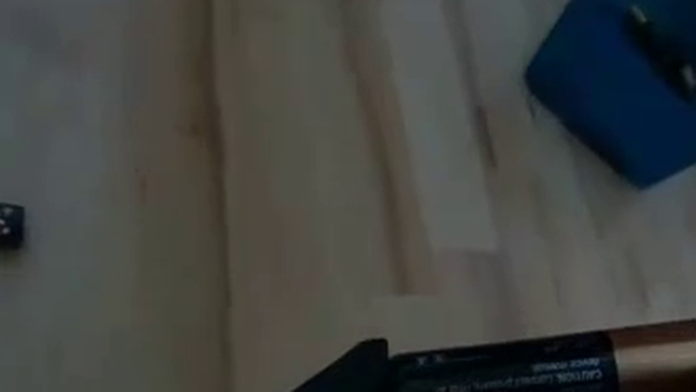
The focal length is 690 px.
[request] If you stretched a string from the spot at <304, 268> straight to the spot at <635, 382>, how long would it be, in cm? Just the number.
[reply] 21.5
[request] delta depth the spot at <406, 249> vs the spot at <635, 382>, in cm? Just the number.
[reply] 23.2
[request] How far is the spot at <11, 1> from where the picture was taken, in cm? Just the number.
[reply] 31.1
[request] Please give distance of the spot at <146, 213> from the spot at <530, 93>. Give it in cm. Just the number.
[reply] 24.2
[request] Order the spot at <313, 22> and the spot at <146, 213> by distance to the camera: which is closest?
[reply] spot at <146, 213>
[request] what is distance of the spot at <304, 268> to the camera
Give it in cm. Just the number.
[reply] 29.4
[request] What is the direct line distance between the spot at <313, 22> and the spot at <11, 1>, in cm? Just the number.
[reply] 13.3
